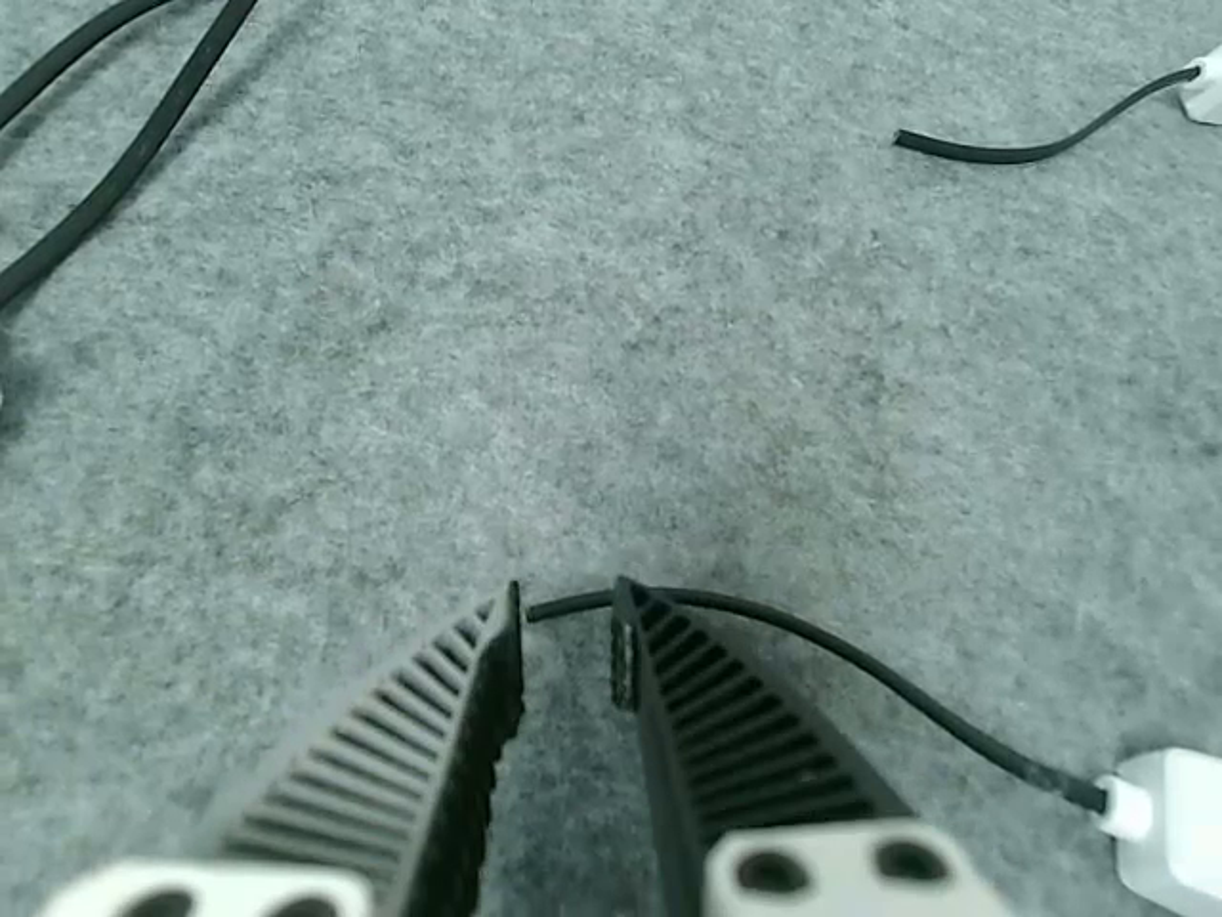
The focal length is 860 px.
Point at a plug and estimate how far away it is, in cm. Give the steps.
Position in the image: (1203, 94)
Edges: (1200, 58), (1200, 121)
Span in the image = 121 - 58 = 63 px
True span ≈ 2.0 cm
Depth = focal length * true span / span in the image = 860 * 2.0 / 63 = 27.3 cm
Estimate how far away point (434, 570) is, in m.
0.17
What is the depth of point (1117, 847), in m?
0.17
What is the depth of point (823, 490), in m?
0.19
